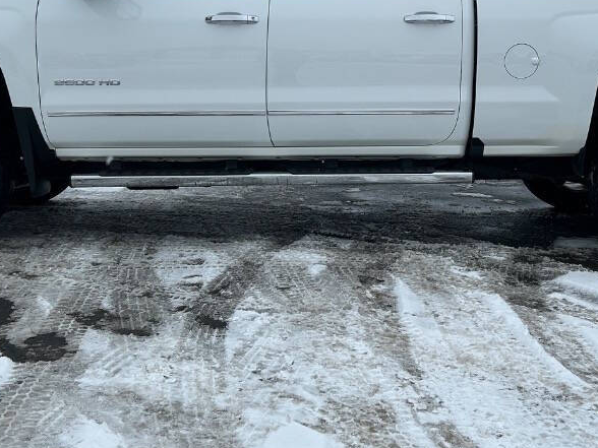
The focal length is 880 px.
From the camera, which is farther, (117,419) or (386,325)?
(386,325)

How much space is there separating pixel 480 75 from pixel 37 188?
2.72 m

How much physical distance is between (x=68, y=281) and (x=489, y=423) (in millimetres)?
2580

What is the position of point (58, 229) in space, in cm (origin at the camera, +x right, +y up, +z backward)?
(-160, -2, -609)

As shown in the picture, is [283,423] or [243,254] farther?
[243,254]

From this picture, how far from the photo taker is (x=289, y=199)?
7204 millimetres

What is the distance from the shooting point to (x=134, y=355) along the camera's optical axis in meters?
3.64

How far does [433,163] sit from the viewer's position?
528 cm

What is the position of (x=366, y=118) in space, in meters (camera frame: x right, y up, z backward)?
(0.40, 0.62, -5.09)

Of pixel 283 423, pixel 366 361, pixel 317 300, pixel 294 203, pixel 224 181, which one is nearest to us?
pixel 283 423

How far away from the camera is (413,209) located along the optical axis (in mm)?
6744

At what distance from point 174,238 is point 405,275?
5.58ft

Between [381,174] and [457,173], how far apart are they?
45cm

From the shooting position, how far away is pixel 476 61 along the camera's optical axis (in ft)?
16.3

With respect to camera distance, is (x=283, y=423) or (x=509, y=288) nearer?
(x=283, y=423)

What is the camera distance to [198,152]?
526 centimetres

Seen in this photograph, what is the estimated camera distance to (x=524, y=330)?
3872 millimetres

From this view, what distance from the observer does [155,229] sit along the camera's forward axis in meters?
6.07

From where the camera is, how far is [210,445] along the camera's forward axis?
2.85 m

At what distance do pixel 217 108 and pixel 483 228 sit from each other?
2131mm

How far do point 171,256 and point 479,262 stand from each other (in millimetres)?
1792

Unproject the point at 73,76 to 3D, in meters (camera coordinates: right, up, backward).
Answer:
(-1.28, 0.85, -5.10)

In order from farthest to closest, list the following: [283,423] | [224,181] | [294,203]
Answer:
[294,203] → [224,181] → [283,423]
